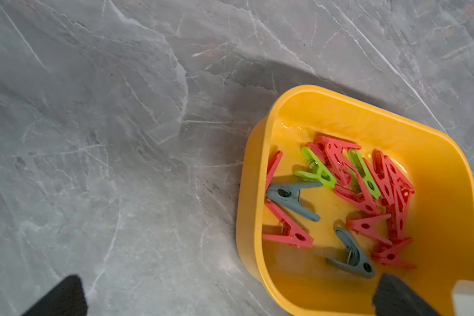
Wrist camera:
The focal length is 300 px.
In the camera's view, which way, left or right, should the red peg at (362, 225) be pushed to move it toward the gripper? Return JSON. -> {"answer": "left"}
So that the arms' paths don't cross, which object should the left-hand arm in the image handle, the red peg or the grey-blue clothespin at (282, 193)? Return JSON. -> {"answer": "the grey-blue clothespin"}
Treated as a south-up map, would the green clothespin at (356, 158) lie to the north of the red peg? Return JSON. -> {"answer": "no"}
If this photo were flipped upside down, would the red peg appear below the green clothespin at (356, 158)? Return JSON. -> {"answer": "no"}
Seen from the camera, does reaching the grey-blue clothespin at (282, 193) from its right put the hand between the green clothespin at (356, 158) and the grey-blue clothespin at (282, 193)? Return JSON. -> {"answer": "yes"}
